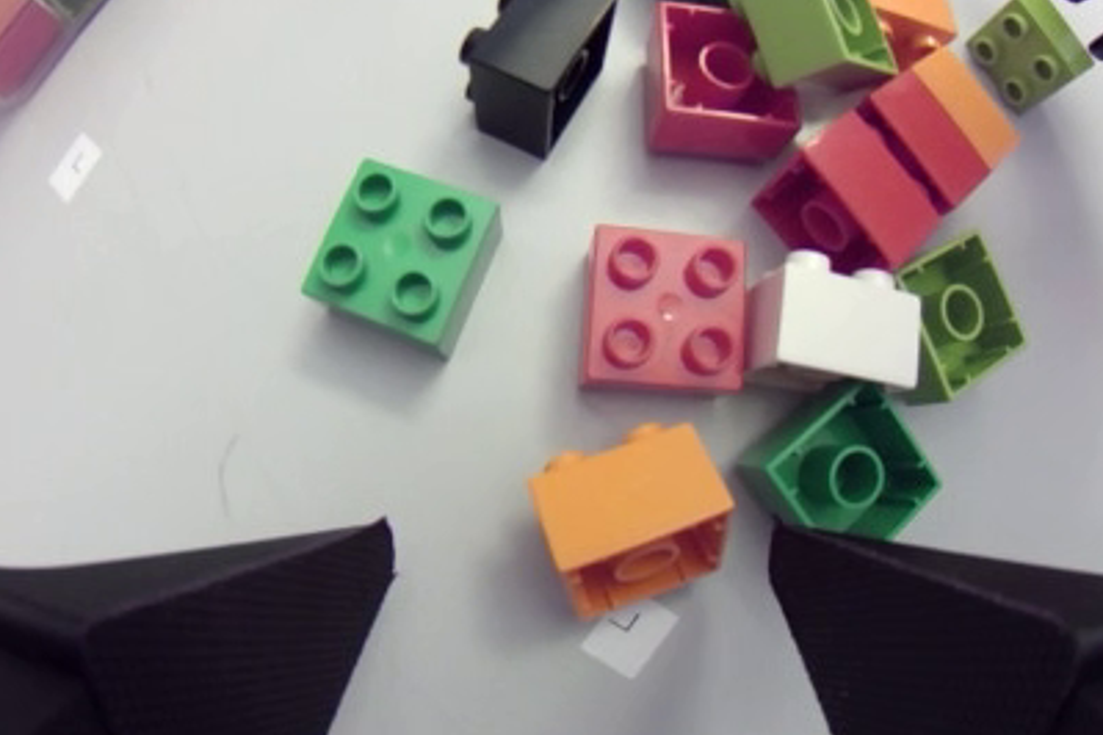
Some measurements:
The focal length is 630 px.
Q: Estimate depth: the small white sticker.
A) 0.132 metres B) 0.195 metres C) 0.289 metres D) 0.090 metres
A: A
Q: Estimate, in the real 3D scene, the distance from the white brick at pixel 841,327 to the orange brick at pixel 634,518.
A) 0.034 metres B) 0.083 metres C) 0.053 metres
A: C
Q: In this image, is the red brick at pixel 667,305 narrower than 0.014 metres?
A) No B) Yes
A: A
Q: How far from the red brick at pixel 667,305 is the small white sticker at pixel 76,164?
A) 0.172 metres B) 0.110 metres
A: A
